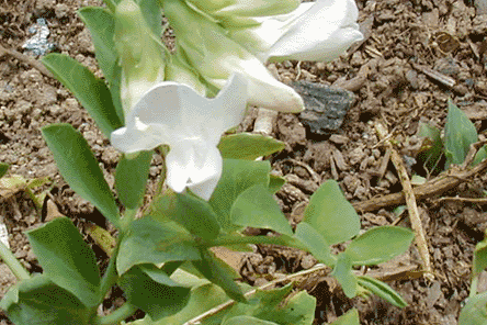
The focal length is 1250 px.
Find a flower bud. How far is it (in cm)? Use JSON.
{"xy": [136, 52], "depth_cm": 29.3}
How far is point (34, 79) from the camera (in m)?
0.428
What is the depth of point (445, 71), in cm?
43.8
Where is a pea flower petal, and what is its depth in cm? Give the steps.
Location: (184, 131)
Edges: (119, 149), (242, 113)
Span in the image = √((242 − 119)² + (149 − 113)²) = 128 px
Physical span ≈ 2.9 cm
Depth = focal length × physical span / span in the image = 1250 × 2.9 / 128 = 28.3 cm
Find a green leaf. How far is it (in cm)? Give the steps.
Location: (104, 48)
Edges: (93, 7), (123, 121)
Span in the image = √((123 − 93)² + (121 − 7)²) = 118 px
Physical span ≈ 3.0 cm
Depth = focal length × physical span / span in the image = 1250 × 3.0 / 118 = 31.8 cm
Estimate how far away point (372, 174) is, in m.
0.417
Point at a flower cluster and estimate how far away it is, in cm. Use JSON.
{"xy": [216, 58], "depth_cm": 30.0}
